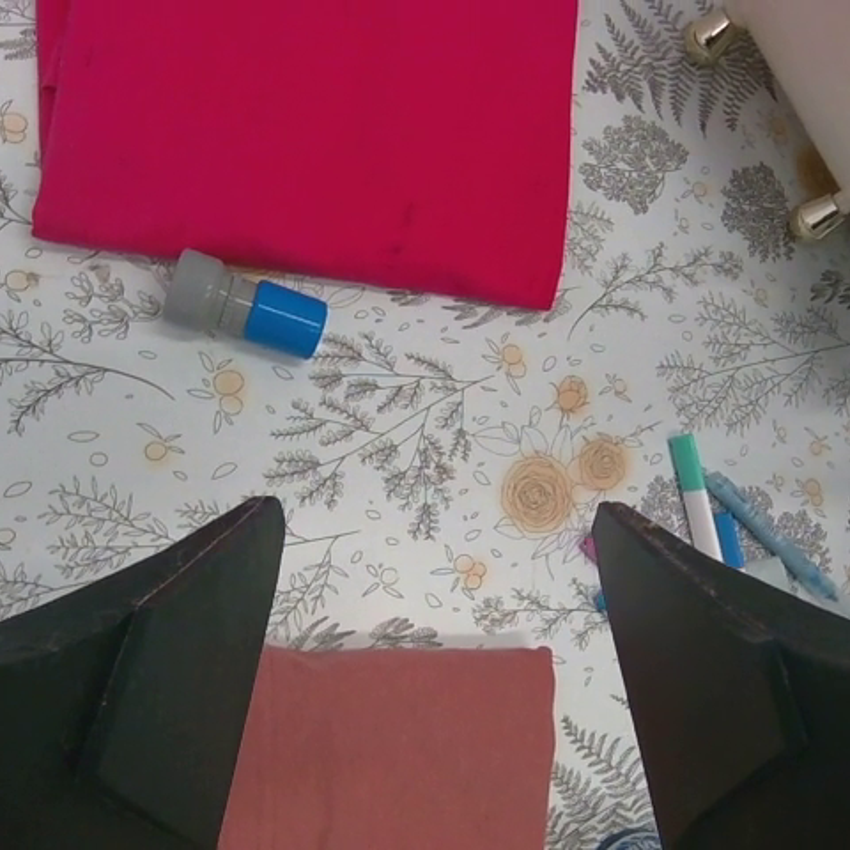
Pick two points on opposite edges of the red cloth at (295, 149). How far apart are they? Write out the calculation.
True size ≈ 24.2 cm
Edge pixels: (42, 145), (566, 154)
Apparent size = √((566 - 42)² + (154 - 145)²) = 524 px
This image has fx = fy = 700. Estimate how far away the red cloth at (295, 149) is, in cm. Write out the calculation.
Depth = focal length × true size / apparent size = 700 × 24.2 / 524 = 32.3 cm
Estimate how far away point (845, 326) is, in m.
0.43
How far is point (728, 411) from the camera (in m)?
0.39
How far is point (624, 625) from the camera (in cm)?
12.8
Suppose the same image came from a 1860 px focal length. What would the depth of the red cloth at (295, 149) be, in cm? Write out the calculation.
Depth = focal length × true size / apparent size = 1860 × 24.2 / 524 = 85.9 cm
